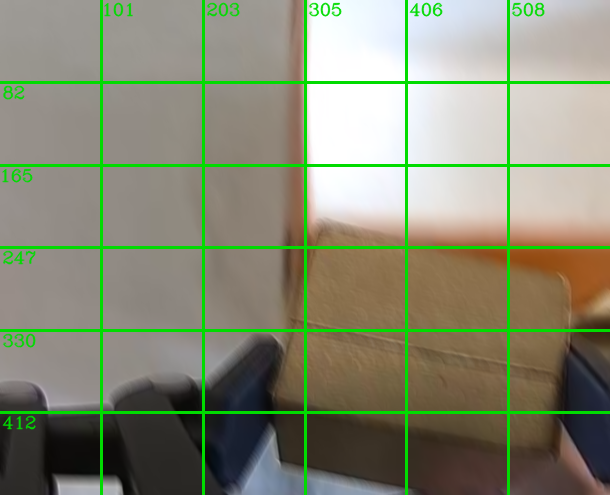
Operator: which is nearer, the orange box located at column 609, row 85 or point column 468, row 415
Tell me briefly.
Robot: I'd say point column 468, row 415.
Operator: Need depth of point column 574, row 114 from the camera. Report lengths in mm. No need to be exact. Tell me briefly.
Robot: Roughly 399 mm from the viewpoint.
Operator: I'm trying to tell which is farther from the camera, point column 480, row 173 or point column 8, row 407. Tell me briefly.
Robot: Probably point column 480, row 173.
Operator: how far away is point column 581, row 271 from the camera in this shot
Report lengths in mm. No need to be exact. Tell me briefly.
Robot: Close to 223 mm.
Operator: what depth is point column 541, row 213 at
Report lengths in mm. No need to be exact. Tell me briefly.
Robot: 353 mm.
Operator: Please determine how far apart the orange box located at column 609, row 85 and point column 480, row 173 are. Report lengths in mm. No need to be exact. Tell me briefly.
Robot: Around 132 mm, point to point.
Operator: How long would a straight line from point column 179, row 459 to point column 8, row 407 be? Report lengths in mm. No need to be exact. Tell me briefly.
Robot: It comes to 29 mm.
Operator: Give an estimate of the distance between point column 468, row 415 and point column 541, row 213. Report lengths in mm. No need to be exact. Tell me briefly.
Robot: Looks like 258 mm.
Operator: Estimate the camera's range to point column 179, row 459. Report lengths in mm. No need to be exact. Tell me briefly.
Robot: Point column 179, row 459 sits about 85 mm away.
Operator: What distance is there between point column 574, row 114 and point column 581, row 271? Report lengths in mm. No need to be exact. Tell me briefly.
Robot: About 210 mm.
